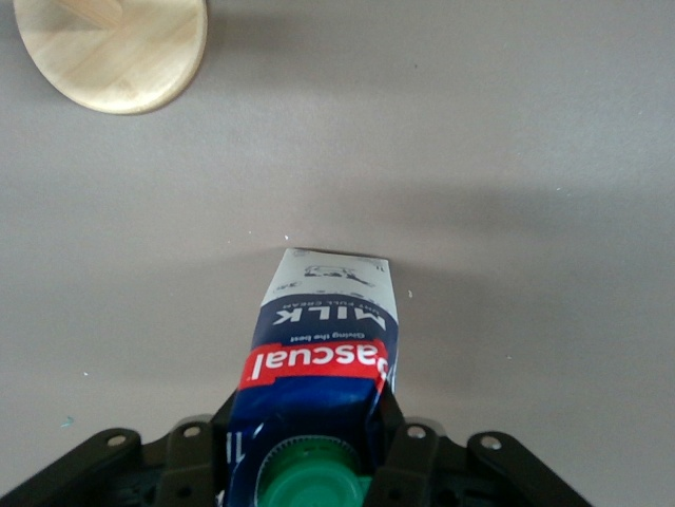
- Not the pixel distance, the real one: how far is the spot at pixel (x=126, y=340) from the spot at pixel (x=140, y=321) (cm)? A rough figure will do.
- Looks like 2 cm.
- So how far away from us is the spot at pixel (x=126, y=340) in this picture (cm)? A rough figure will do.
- The depth is 33 cm.
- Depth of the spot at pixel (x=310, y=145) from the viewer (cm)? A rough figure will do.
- Roughly 29 cm.
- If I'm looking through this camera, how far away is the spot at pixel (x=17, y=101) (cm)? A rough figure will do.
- Maybe 29 cm.
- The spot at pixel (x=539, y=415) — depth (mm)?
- Its depth is about 334 mm.
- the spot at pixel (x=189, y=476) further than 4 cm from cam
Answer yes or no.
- yes
